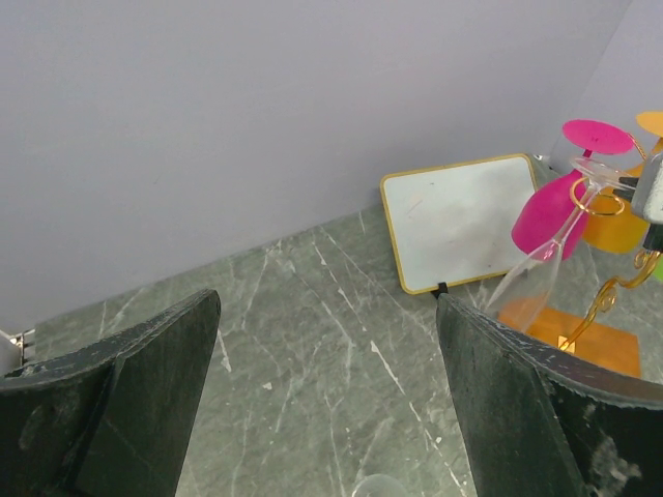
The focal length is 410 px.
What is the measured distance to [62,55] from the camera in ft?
1.43

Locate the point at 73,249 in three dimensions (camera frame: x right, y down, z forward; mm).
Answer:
(-393, -3, 614)

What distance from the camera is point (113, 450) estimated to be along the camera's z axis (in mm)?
81

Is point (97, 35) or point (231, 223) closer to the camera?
point (97, 35)

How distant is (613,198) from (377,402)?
40.4cm

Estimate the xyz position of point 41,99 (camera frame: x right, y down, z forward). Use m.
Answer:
(-0.328, -0.172, 0.456)

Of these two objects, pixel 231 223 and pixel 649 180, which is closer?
pixel 649 180

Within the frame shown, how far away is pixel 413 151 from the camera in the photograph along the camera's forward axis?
79.3cm

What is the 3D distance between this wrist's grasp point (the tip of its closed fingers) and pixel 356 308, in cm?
56.2

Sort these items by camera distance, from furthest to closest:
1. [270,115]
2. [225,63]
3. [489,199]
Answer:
[489,199], [270,115], [225,63]

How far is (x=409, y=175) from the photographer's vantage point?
0.71 metres

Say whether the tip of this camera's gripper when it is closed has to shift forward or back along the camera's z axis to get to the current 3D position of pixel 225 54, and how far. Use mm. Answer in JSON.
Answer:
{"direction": "forward", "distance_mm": 358}

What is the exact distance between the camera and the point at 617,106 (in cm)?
80.9

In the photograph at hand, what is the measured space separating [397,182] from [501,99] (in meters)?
0.30

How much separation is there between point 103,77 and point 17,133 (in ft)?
0.40

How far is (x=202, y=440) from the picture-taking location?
22.27 inches

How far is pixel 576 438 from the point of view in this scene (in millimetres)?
63

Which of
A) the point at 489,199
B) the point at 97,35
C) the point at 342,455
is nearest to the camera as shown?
the point at 97,35

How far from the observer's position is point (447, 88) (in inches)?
27.95

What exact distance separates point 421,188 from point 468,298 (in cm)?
21.2

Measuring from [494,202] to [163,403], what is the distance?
0.73 metres

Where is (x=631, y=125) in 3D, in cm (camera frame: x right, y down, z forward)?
(60.0, -25.0, 80.0)

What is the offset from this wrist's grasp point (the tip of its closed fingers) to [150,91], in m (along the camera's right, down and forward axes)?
(-0.225, -0.218, 0.352)

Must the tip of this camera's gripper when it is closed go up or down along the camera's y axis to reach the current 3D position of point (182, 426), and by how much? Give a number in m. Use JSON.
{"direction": "down", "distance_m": 0.033}

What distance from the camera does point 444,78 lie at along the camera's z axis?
69.0 cm

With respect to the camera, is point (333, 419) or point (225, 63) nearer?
point (225, 63)

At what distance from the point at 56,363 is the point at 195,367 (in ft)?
0.16
